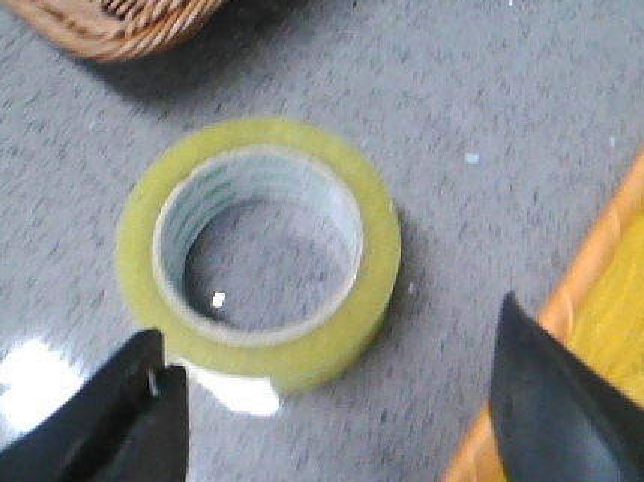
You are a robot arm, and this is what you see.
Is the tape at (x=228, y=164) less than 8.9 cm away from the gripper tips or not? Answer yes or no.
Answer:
No.
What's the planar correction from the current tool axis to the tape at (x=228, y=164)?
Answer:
Left 4.2 cm and down 3.2 cm.
